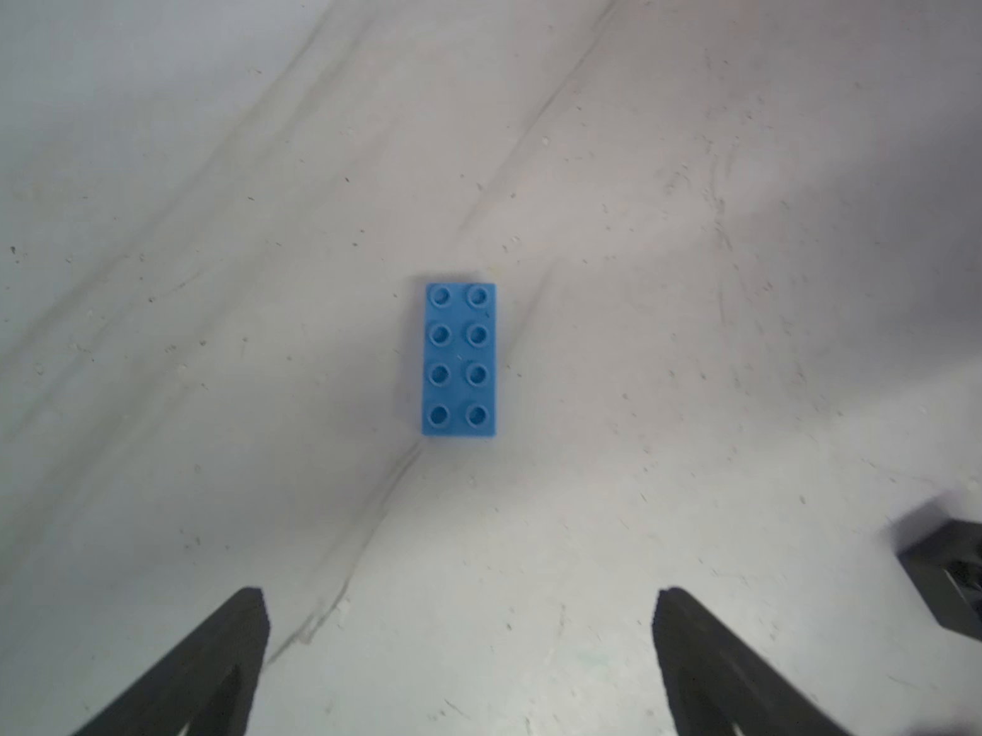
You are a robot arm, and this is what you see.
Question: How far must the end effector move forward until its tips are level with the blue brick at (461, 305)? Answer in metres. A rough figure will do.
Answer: 0.12

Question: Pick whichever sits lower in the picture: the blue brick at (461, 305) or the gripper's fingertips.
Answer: the gripper's fingertips

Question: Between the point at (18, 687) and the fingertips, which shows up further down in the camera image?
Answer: the point at (18, 687)

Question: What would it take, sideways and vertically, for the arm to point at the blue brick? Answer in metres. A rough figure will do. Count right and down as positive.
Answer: 0.00, -0.03

